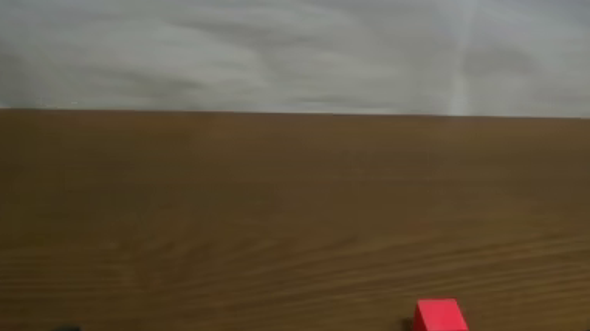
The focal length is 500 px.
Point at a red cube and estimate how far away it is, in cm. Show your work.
Location: (437, 324)
Endpoints: (414, 329), (468, 329)
Size in the image = 468 - 414 = 54 px
Physical size ≈ 3.3 cm
Distance = focal length * physical size / size in the image = 500 * 3.3 / 54 = 30.6 cm
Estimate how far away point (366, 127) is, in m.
0.61
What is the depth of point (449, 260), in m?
0.40
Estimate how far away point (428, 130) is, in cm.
62.3
